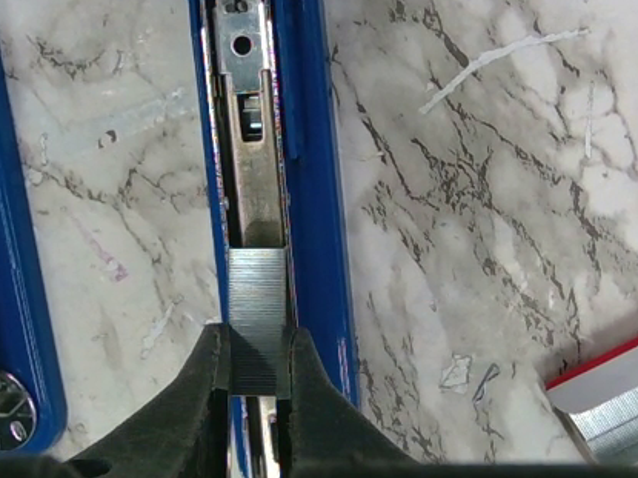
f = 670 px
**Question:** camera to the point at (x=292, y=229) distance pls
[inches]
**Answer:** ~6.4 inches

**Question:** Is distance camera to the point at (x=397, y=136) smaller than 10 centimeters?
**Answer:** no

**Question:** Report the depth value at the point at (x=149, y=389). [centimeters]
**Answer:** ~19.7 centimeters

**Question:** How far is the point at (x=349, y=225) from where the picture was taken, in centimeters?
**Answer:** ~17.9 centimeters

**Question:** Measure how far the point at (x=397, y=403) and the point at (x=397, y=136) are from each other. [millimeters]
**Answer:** ~75 millimeters

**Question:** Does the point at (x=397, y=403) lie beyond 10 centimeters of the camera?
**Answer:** yes

